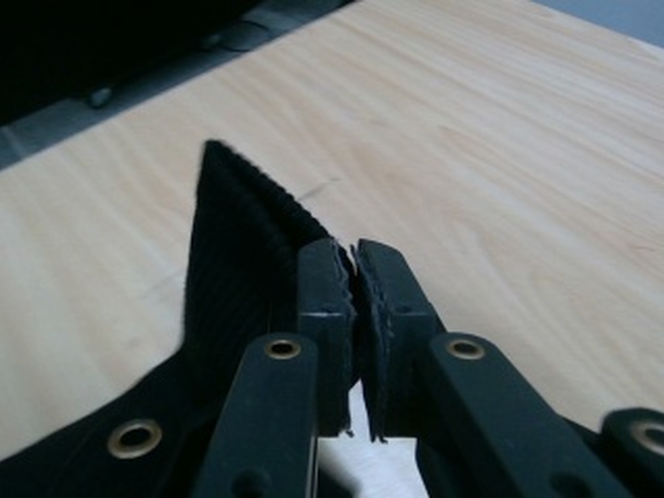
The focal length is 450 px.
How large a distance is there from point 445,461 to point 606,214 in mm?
219

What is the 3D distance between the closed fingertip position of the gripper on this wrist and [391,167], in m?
0.164

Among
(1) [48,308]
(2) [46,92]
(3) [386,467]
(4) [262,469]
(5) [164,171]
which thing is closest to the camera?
(4) [262,469]

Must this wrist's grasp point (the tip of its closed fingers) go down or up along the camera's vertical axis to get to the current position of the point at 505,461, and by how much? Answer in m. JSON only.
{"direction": "down", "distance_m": 0.017}

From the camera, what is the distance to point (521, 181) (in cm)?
25.5

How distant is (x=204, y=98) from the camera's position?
0.309m

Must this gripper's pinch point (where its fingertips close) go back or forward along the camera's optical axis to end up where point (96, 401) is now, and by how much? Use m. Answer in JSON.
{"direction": "forward", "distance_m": 0.071}

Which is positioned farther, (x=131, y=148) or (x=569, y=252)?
(x=131, y=148)

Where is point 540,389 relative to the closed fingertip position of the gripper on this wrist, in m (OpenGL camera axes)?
(0.082, -0.050, -0.074)

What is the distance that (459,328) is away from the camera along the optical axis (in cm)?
20.2

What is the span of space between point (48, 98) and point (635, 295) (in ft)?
4.783

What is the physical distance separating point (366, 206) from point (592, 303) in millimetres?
116

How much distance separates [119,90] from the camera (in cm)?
132.7

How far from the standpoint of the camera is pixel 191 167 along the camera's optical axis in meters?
0.268

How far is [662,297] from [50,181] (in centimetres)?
33.0

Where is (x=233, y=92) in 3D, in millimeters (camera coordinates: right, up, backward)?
(-70, 110, -312)

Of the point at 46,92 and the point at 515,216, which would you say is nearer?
the point at 515,216

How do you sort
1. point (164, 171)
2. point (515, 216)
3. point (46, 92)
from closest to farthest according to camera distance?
point (515, 216), point (164, 171), point (46, 92)

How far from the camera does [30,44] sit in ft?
3.672

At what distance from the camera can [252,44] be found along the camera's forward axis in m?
1.393

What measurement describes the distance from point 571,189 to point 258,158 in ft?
0.580

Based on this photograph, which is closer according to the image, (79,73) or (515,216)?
(515,216)

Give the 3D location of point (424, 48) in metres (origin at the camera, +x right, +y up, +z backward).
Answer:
(0.068, 0.149, -0.339)

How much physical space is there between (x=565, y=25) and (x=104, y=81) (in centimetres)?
130.8

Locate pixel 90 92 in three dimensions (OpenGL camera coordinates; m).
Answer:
(-0.714, 0.463, -1.284)

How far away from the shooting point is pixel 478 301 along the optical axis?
21.1cm

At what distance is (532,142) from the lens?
27.4 centimetres
